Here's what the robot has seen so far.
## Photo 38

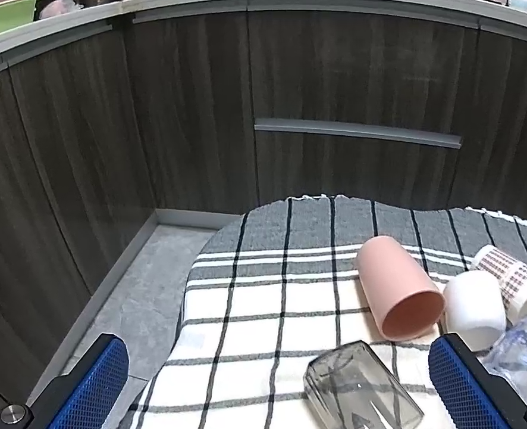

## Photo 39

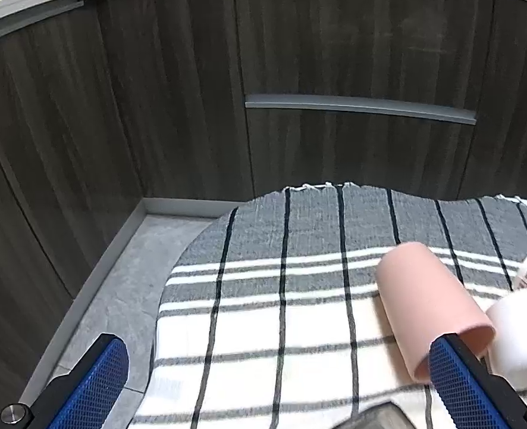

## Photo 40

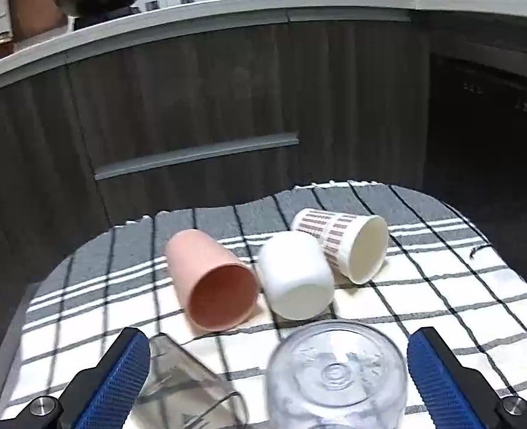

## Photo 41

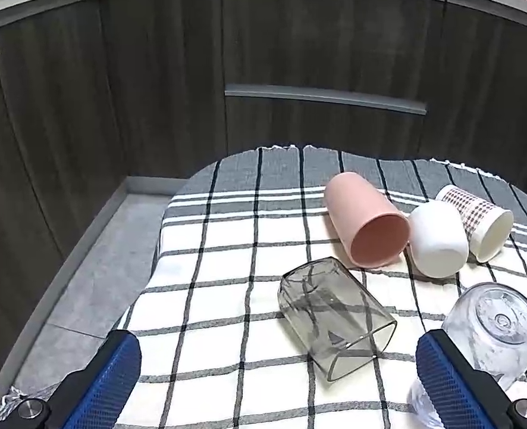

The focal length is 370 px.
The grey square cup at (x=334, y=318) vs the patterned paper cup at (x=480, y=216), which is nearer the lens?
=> grey square cup
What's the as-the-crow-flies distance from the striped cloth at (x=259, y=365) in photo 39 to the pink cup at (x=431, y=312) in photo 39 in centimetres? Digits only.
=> 14.3
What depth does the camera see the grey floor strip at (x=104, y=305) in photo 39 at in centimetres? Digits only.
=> 95.0
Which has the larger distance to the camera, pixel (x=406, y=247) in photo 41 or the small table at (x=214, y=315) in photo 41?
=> pixel (x=406, y=247) in photo 41
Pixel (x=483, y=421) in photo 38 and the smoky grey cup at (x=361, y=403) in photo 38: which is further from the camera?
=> smoky grey cup at (x=361, y=403) in photo 38
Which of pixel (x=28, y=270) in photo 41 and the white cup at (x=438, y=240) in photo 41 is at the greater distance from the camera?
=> pixel (x=28, y=270) in photo 41
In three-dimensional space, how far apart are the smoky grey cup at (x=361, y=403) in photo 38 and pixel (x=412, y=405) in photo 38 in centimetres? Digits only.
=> 4.3
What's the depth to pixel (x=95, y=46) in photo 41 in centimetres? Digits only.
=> 93.6
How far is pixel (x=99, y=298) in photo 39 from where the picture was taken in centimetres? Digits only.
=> 97.1
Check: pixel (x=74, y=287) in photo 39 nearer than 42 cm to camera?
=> no
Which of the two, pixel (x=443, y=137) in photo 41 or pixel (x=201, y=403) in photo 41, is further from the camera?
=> pixel (x=443, y=137) in photo 41
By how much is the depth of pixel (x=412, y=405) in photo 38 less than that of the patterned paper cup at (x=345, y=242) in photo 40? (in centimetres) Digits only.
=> 10.9
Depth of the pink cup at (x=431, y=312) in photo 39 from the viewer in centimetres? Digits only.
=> 23.3
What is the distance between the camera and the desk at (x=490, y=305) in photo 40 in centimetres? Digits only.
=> 31.6
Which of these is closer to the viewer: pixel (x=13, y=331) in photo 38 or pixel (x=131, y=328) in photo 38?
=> pixel (x=13, y=331) in photo 38
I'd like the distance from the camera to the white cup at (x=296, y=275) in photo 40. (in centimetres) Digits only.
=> 31.8
